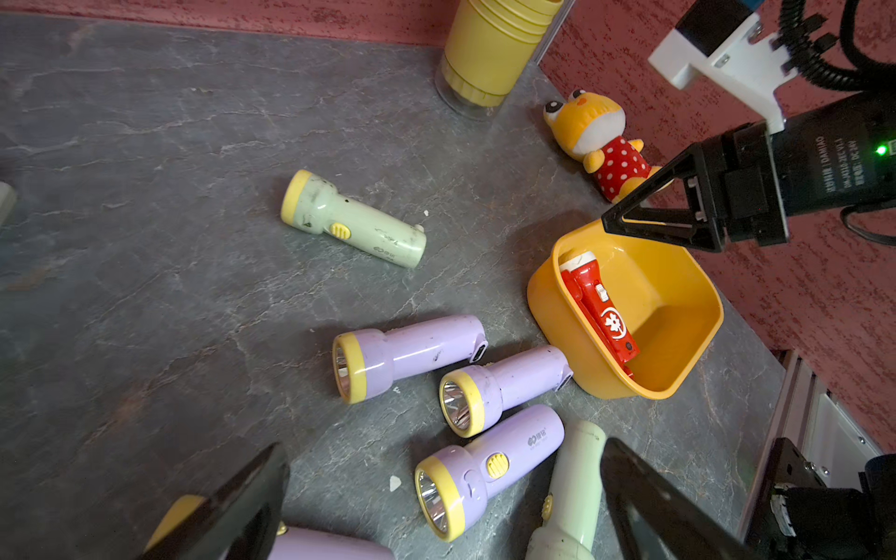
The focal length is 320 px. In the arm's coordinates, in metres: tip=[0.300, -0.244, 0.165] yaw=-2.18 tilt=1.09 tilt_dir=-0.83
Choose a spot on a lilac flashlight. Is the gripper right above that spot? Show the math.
Lilac flashlight: pixel (462, 475)
Going straight down, the gripper lands at: (358, 477)
Offset right in the picture ≈ 0.057 m
Offset up in the picture ≈ 0.000 m
Picture right, in the arm's axes = (cos(yaw), sin(yaw)) = (cos(-2.18), sin(-2.18)) = (-0.572, -0.820)
Picture up, in the arm's axes = (-sin(yaw), cos(yaw)) = (0.820, -0.572)
Move = offset right × picture right + offset up × picture up = 0.057 × (-0.572, -0.820) + 0.000 × (0.820, -0.572) = (-0.033, -0.047) m
Target = tip + move = (0.300, -0.244) + (-0.033, -0.047) = (0.267, -0.291) m
Distance to move = √((-0.033)² + (-0.047)²) = 0.057 m
Lined up (within 0.02 m)? 0.057 ≥ 0.02, so no
